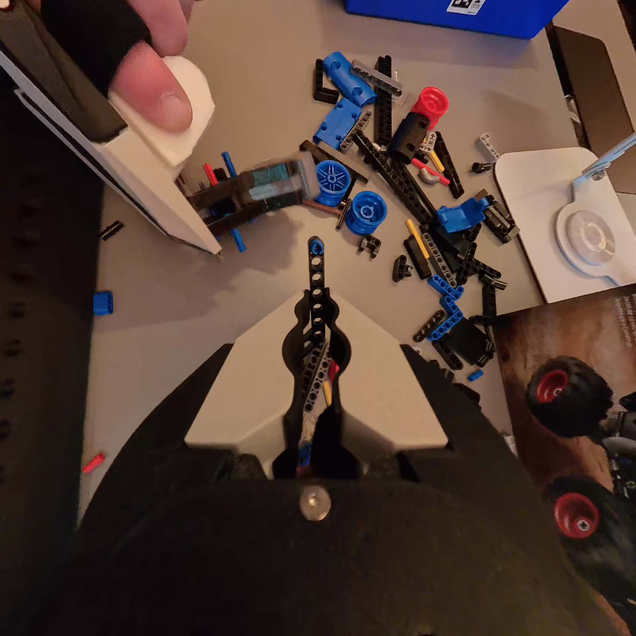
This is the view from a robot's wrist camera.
Q1. How far is the assembly located at (254, 196) from me, looking through this camera? Answer in cm. A rough figure will do.
A1. 15 cm

Q2. I'd like the distance from the camera to pixel (24, 179). Answer in cm. A rough figure will do.
A2. 16 cm

Q3. Which would the camera see as farther away: the blue pin located at (315, 247) or the blue bin located at (447, 13)?
A3. The blue bin

